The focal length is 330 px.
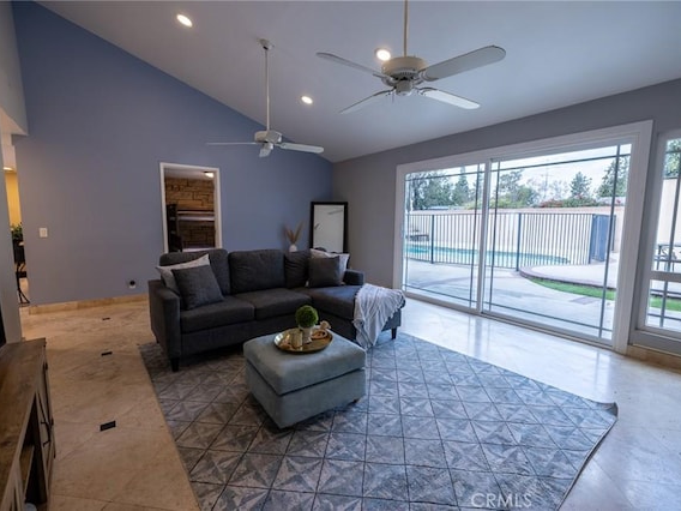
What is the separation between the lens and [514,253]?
14.8 feet

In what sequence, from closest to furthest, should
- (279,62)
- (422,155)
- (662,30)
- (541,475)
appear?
(541,475), (662,30), (279,62), (422,155)

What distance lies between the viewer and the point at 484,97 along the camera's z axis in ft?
12.0

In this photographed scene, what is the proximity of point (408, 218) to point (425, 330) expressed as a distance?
90.6 inches

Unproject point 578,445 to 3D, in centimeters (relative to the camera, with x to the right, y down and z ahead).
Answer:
(148, 118, 198)

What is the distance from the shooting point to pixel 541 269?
474 cm

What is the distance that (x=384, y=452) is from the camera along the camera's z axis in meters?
1.94

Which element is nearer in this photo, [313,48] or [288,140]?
[313,48]

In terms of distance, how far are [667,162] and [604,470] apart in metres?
2.89

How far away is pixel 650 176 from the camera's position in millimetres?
3020

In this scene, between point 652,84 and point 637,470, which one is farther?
point 652,84

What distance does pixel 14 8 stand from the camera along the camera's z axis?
13.9 ft

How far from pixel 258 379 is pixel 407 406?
1105 millimetres

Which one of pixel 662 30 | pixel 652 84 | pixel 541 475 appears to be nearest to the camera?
pixel 541 475

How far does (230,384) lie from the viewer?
275 cm

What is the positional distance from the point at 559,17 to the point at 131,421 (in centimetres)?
435

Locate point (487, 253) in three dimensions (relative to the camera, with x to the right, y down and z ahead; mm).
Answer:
(2057, -27, 4490)

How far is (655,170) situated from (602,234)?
791mm

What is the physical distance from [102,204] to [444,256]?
5.42 metres

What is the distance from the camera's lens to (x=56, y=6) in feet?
14.1

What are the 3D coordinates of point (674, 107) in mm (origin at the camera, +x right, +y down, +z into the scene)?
(3011, -1335, 2832)

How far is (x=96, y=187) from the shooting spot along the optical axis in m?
4.88
